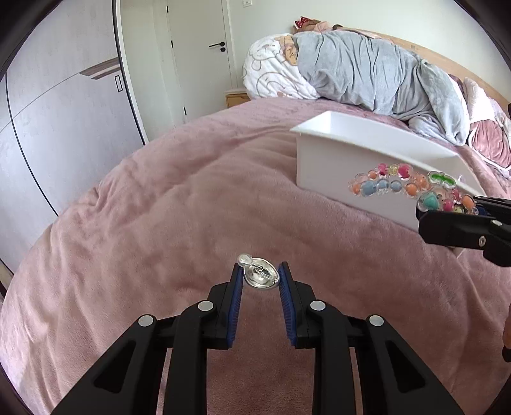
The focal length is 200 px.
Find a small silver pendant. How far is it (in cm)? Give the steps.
Position in the image: (259, 277)
Endpoints: (254, 287), (261, 258)
Apparent size = √((261 - 254)² + (287 - 258)²) = 30 px
Actual size ≈ 1.8 cm
Depth = focal length · actual size / apparent size = 200 · 1.8 / 30 = 12.0 cm
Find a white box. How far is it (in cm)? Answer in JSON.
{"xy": [323, 163], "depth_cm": 24.4}
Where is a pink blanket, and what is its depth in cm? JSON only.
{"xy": [160, 230], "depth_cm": 22.8}
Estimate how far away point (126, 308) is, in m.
0.156
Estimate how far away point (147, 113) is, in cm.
168.9
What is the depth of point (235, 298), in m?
0.089
